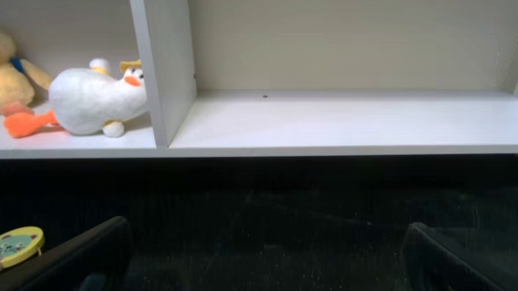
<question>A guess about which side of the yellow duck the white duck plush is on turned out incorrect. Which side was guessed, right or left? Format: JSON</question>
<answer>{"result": "left"}</answer>
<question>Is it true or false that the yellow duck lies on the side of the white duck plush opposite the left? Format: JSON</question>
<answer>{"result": "false"}</answer>
